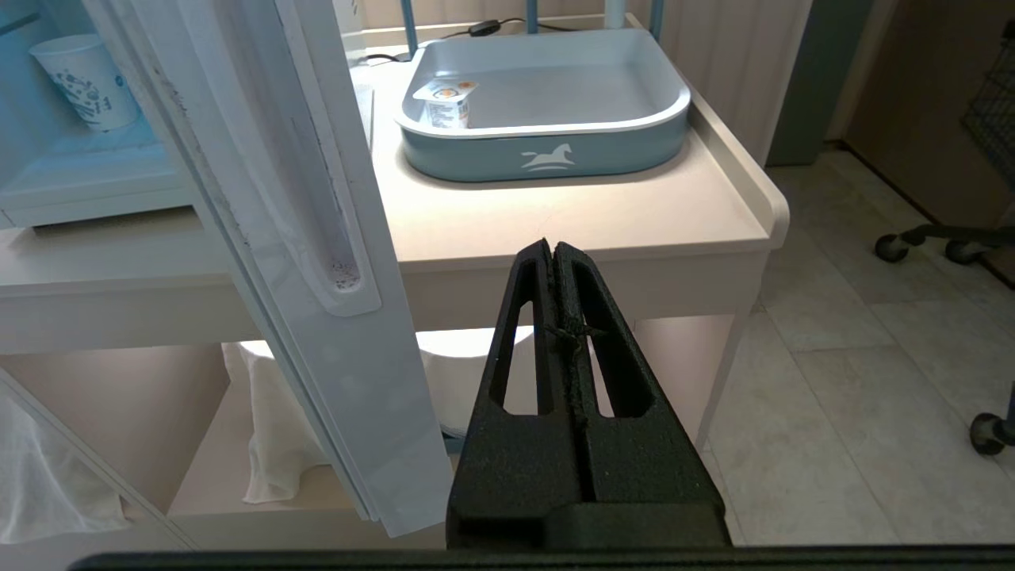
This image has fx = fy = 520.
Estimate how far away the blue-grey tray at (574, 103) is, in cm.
57.4
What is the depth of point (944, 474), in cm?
121.2
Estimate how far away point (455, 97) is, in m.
0.58
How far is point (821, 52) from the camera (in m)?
1.93
